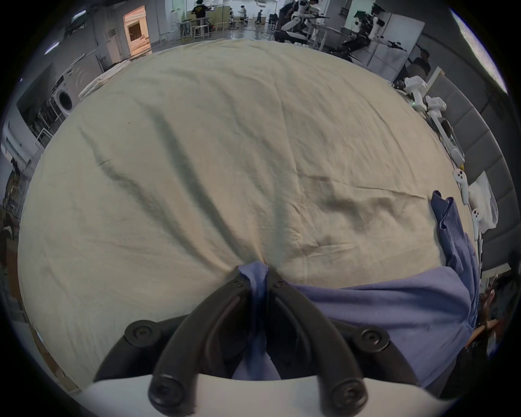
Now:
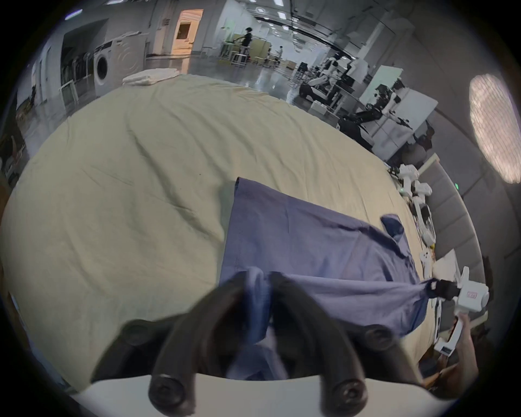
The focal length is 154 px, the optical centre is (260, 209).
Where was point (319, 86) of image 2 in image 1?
[295, 28]
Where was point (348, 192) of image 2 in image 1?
[346, 93]
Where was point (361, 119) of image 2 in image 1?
[349, 49]
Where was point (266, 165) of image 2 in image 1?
[214, 81]
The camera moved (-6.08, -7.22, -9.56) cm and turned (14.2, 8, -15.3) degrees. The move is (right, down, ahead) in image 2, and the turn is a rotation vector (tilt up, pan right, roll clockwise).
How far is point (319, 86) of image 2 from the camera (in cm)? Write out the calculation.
In image 1: (295, 28)
Lens distortion: too large to triangulate
Depth by eye ~ 266.3 cm
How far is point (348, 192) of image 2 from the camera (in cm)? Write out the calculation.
In image 1: (346, 93)
Lens distortion: too large to triangulate
Depth by eye ~ 37.1 cm
